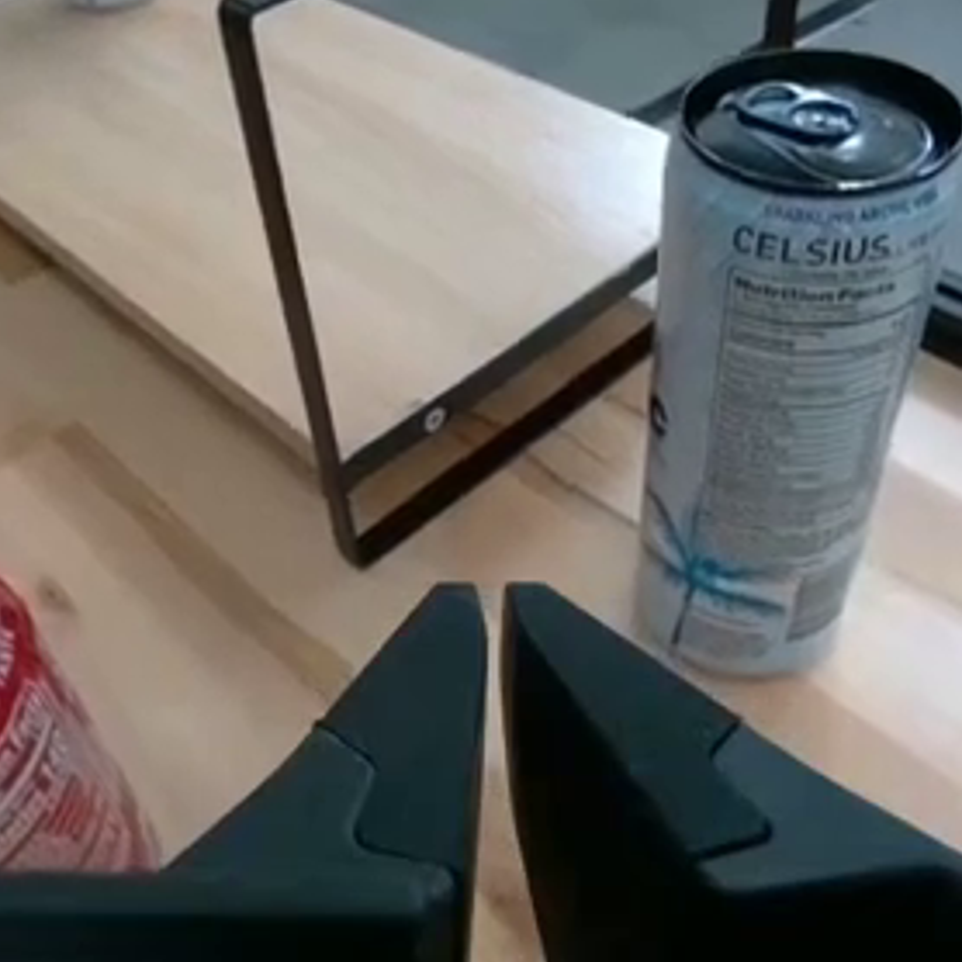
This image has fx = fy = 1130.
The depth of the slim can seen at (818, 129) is 21 centimetres.
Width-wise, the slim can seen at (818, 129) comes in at 5 centimetres.
